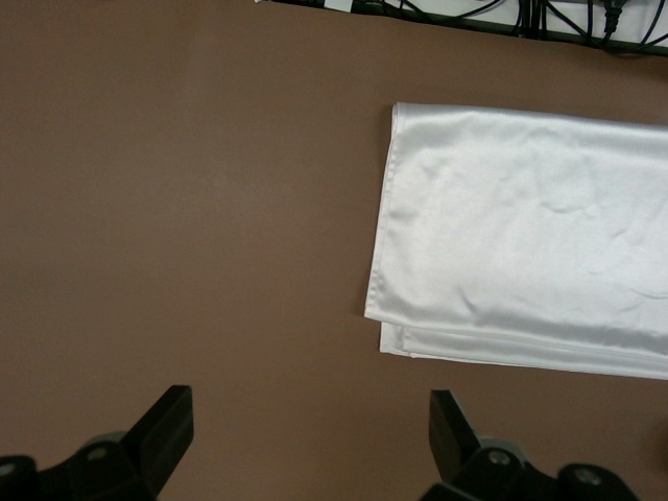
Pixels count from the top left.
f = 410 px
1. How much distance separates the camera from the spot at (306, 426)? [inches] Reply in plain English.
The camera is separated from the spot at (306, 426) by 23.6 inches.
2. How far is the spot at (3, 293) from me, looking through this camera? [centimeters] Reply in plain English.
Relative to the camera, the spot at (3, 293) sits at a depth of 59.9 centimeters.
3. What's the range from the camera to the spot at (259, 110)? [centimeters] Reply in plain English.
Looking through the camera, the spot at (259, 110) is about 57.9 centimeters away.
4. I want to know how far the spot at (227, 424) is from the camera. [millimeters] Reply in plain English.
In this image, the depth of the spot at (227, 424) is roughly 602 millimeters.
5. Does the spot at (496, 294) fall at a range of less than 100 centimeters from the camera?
Yes.
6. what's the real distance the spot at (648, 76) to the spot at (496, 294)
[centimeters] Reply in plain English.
In the real scene, the spot at (648, 76) and the spot at (496, 294) are separated by 37.1 centimeters, point to point.
